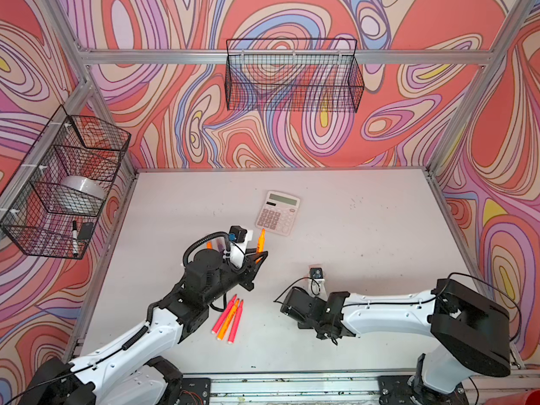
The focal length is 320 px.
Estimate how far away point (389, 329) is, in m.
0.551
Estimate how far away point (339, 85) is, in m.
1.046
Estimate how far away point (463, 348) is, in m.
0.442
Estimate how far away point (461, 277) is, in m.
0.491
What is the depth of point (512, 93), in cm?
88.0
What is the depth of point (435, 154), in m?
1.250
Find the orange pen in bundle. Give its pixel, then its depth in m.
(232, 310), 0.869 m
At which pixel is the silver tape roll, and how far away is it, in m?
(77, 195), 0.709 m
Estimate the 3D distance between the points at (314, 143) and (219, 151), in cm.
36.6
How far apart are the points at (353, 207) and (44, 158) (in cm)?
92.4
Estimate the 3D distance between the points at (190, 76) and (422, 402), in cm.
105.3
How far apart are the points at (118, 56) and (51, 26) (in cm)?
16.4
